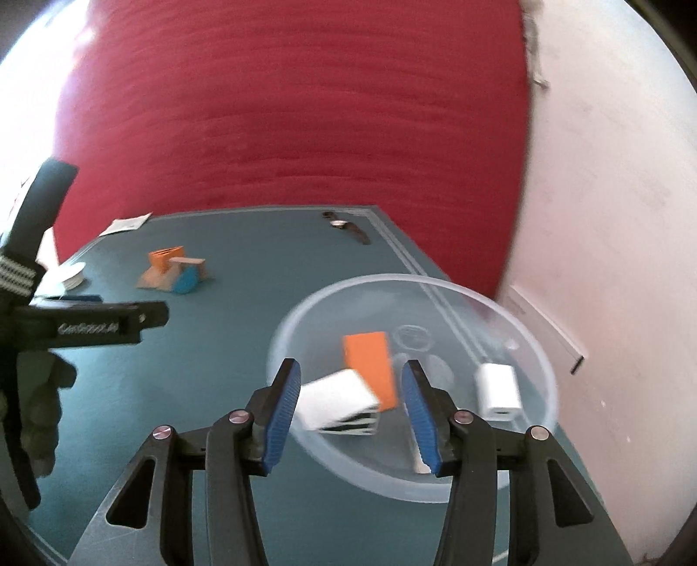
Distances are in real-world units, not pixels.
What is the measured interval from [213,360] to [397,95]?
0.714 metres

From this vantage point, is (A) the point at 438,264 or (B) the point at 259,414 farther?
(A) the point at 438,264

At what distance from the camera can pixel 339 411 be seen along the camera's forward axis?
13.6 cm

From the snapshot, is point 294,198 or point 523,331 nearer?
point 523,331

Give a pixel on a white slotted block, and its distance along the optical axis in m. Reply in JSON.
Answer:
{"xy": [338, 401], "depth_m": 0.141}

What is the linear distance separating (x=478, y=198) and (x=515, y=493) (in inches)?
32.80

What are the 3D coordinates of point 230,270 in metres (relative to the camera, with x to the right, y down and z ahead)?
(-0.164, -0.035, 0.349)

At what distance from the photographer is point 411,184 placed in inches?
26.66

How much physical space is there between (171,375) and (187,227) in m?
0.435

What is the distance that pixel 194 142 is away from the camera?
1.767 feet

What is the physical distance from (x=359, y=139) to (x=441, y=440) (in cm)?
69.5

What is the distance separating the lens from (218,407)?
168 millimetres

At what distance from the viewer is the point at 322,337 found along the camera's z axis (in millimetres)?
235

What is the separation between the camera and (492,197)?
2.369 ft

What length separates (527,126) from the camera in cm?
60.9

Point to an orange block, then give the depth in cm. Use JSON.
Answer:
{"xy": [370, 362], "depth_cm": 18.5}

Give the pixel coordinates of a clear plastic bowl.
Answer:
[532,348]

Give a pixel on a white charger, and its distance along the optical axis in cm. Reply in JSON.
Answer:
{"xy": [499, 392], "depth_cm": 17.1}

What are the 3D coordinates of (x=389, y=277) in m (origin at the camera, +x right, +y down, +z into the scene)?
(0.042, -0.018, 0.280)

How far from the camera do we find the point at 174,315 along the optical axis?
253mm

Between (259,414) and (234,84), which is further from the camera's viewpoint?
(234,84)
